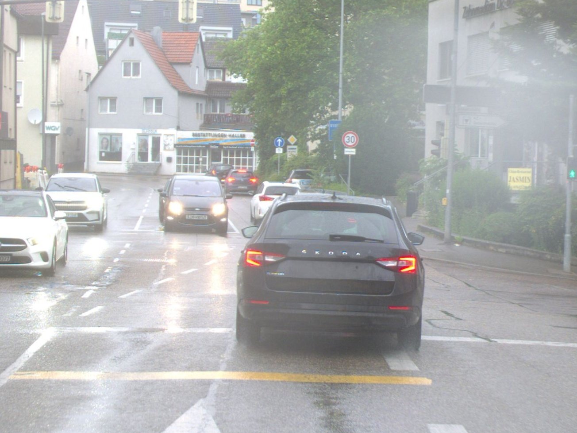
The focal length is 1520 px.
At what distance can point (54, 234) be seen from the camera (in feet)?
83.8

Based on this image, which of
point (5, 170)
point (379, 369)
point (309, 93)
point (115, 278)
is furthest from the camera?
point (309, 93)

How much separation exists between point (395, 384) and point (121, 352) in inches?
117

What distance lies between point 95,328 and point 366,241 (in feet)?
13.7

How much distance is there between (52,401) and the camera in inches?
421

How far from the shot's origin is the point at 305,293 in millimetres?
13278

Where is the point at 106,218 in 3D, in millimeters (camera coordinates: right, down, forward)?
(-5168, 48, 43288)

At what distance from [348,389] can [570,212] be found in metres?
27.9

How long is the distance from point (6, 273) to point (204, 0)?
1461 cm

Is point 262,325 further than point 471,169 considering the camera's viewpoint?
No

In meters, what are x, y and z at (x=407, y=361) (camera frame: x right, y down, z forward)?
(1.08, 1.30, 13.76)

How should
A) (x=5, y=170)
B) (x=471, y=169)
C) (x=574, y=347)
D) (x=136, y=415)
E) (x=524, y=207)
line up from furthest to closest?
(x=5, y=170), (x=524, y=207), (x=471, y=169), (x=574, y=347), (x=136, y=415)

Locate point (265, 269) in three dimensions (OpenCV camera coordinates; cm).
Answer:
(-20, 47, 1345)

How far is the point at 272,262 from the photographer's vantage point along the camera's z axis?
13461mm

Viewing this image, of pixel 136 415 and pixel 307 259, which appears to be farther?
pixel 307 259

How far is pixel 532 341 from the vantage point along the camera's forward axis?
54.0 ft

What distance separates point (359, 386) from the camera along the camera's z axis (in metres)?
11.9

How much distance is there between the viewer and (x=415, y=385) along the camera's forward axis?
12.0 m

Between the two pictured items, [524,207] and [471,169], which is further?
[524,207]

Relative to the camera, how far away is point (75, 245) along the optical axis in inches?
1065

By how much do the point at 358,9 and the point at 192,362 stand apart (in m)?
60.7

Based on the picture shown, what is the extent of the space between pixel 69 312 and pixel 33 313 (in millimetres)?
525

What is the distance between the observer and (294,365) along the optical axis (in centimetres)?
1304
